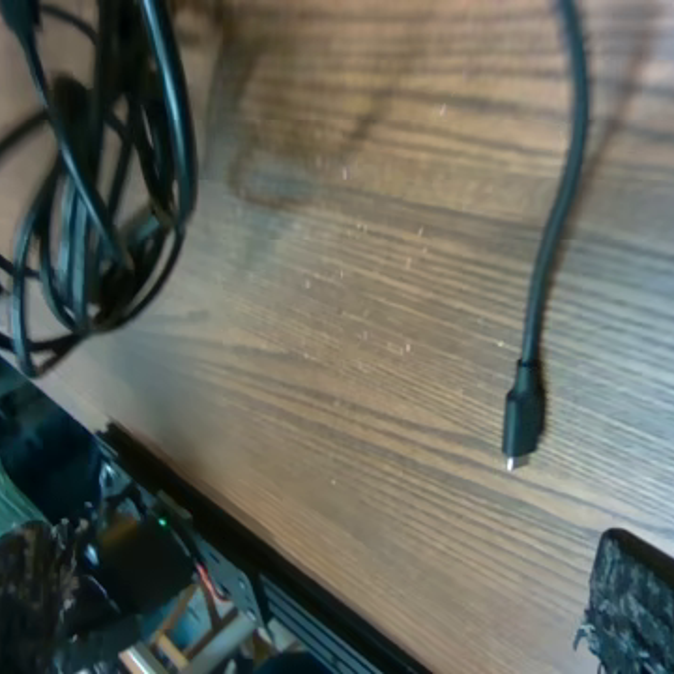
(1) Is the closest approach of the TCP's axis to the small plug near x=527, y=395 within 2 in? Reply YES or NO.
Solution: NO
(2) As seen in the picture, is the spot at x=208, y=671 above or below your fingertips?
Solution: below
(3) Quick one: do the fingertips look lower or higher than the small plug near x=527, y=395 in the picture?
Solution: lower
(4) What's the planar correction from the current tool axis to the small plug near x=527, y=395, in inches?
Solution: right 2.4 and down 1.1
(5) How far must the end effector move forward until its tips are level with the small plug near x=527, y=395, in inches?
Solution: 3.9
